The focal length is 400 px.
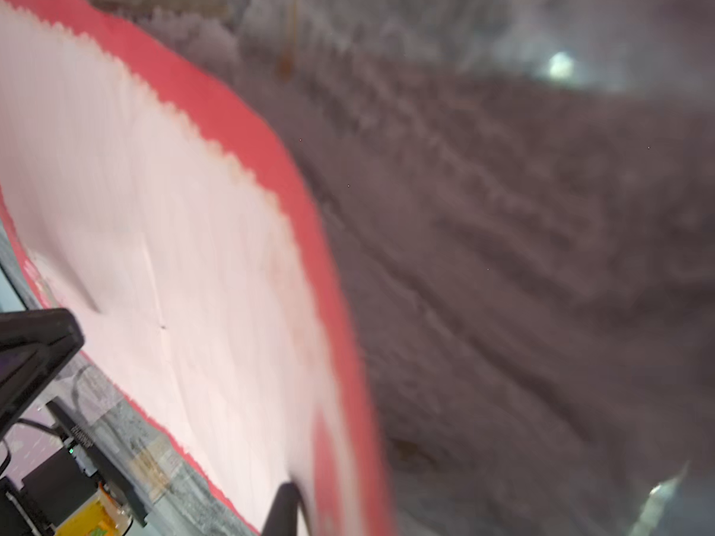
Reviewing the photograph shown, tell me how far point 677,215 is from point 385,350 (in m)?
0.041

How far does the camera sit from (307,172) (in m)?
0.060

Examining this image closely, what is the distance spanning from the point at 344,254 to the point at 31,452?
602 mm

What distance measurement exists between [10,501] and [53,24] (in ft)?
1.625

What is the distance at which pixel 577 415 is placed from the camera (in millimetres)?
55

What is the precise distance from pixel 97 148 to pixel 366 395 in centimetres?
7.7

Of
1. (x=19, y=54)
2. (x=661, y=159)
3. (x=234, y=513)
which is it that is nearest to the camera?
(x=661, y=159)

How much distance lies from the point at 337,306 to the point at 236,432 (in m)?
0.079

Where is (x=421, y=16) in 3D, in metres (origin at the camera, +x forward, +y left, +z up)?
(0.043, -0.006, 0.024)

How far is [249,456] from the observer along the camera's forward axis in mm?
129

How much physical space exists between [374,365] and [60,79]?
8.7 cm

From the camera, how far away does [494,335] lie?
0.184ft

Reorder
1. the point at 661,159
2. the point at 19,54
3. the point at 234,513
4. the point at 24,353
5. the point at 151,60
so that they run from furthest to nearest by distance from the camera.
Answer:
the point at 234,513
the point at 24,353
the point at 19,54
the point at 151,60
the point at 661,159

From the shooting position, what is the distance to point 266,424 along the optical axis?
108 millimetres

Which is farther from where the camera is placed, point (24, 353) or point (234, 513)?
point (234, 513)

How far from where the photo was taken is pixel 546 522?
0.067 metres

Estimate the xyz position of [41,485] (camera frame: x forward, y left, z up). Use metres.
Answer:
(0.377, 0.337, -0.217)

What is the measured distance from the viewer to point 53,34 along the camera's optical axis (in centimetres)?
7.5

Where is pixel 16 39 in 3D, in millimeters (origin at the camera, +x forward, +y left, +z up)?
(84, 79, 50)

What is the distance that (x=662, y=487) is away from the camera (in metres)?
0.053

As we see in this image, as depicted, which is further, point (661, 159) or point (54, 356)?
point (54, 356)

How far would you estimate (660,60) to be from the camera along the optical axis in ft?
0.117
